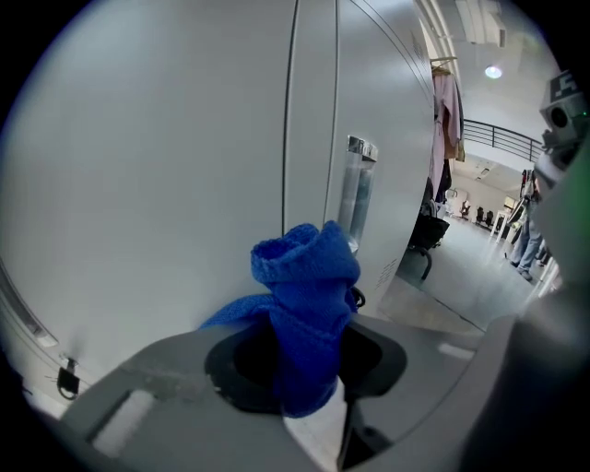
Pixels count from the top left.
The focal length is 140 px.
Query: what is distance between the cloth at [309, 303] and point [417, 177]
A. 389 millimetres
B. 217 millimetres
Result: B.
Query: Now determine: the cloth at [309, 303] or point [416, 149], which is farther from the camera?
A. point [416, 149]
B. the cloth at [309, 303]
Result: A.
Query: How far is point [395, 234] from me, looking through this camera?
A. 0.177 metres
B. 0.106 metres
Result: A.
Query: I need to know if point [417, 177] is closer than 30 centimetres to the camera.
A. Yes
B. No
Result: A.
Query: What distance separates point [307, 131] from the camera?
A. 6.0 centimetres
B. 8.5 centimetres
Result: A.
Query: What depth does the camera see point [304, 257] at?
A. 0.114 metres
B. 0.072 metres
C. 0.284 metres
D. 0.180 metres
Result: B.
